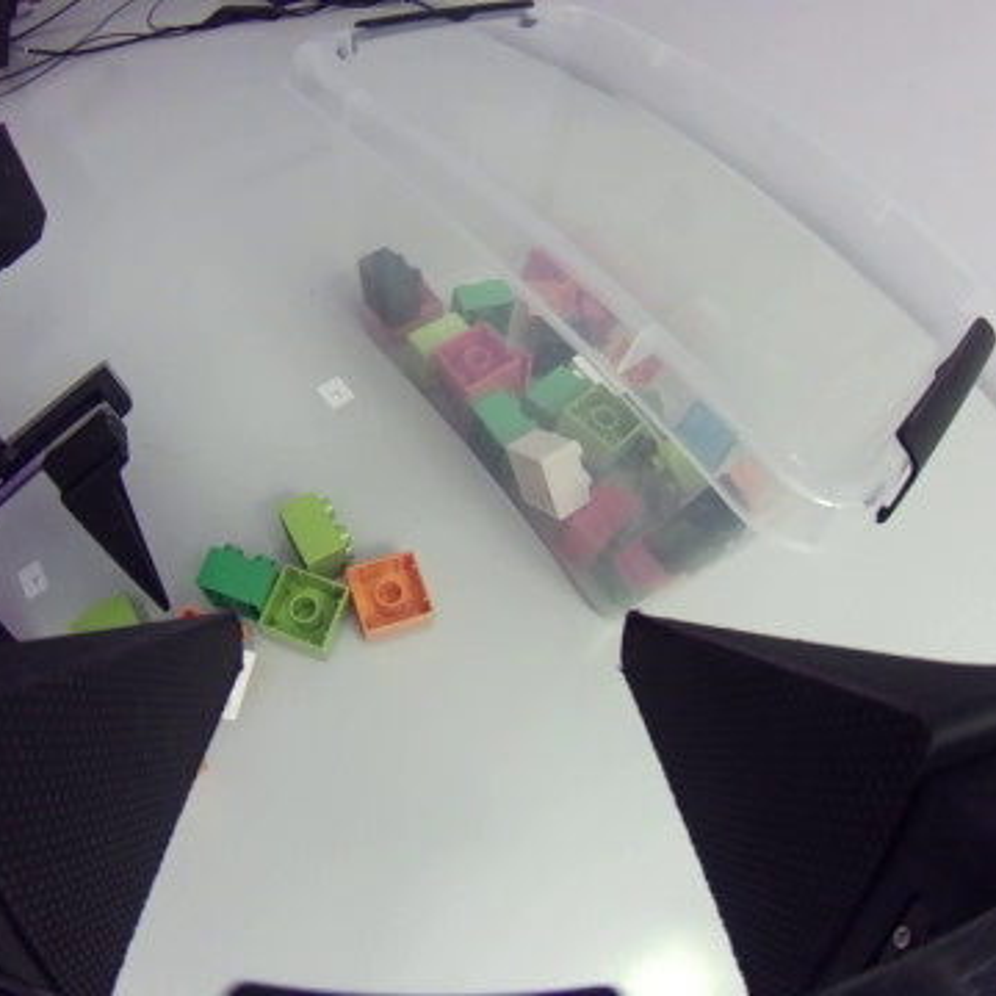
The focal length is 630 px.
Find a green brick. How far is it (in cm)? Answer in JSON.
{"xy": [308, 598], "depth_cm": 26.9}
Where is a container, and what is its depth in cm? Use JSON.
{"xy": [770, 302], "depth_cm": 28.3}
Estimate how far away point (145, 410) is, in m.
0.337
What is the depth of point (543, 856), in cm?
23.2
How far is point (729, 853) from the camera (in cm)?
6.4
